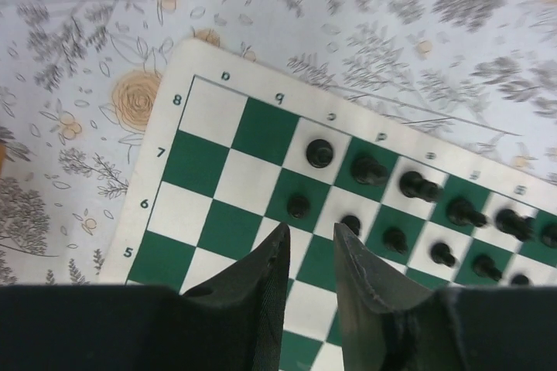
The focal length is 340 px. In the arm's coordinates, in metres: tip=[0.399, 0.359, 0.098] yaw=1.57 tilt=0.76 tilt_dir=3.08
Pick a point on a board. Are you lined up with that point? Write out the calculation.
Board: at (239, 116)
Going straight down, the gripper lands at: (307, 201)
Error right in the picture: about -0.044 m
Error up in the picture: about 0.058 m
Picture right, in the arm's axes = (cos(yaw), sin(yaw)) = (cos(1.57), sin(1.57)) = (0.001, 1.000)
Picture up, in the arm's axes = (-sin(yaw), cos(yaw)) = (-1.000, 0.001)
Move = error right * picture right + error up * picture up = -0.044 * (0.001, 1.000) + 0.058 * (-1.000, 0.001) = (-0.058, -0.044) m
Target = tip + move = (0.399, 0.359) + (-0.058, -0.044) = (0.341, 0.315) m
Length of the move = sqrt((-0.058)^2 + (-0.044)^2) = 0.073 m
Lined up (within 0.02 m)? 0.073 >= 0.02, so no
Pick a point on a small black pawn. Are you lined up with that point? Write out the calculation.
Small black pawn: at (485, 270)
Going straight down, the gripper lands at: (307, 201)
Error right in the picture: about 0.128 m
Error up in the picture: about -0.052 m
Picture right, in the arm's axes = (cos(yaw), sin(yaw)) = (cos(1.57), sin(1.57)) = (0.001, 1.000)
Picture up, in the arm's axes = (-sin(yaw), cos(yaw)) = (-1.000, 0.001)
Move = error right * picture right + error up * picture up = 0.128 * (0.001, 1.000) + (-0.052) * (-1.000, 0.001) = (0.052, 0.128) m
Target = tip + move = (0.399, 0.359) + (0.052, 0.128) = (0.451, 0.487) m
Length of the move = sqrt(0.052^2 + 0.128^2) = 0.138 m
Lined up (within 0.02 m)? 0.138 >= 0.02, so no
